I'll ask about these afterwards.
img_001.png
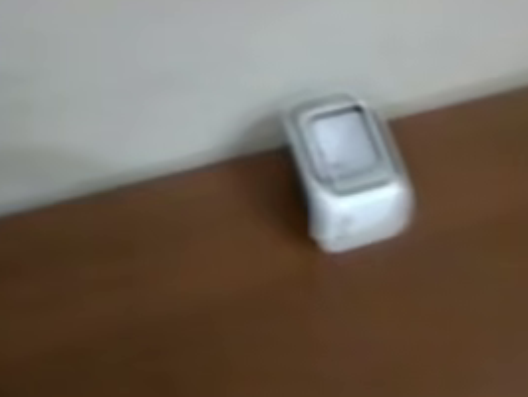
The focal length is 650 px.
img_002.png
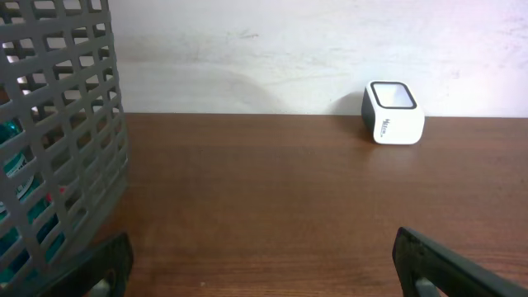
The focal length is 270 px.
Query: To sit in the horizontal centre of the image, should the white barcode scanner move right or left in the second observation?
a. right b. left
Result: b. left
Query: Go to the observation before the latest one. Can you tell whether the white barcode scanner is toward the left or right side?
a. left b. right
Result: b. right
